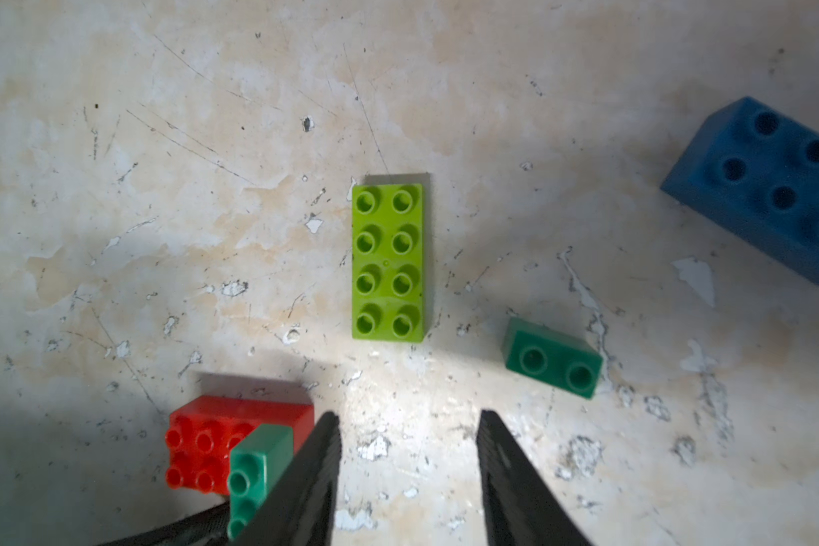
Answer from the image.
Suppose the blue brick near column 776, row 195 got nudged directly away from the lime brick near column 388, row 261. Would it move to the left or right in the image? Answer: right
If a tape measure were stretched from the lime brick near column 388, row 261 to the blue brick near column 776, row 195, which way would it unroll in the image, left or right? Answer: right
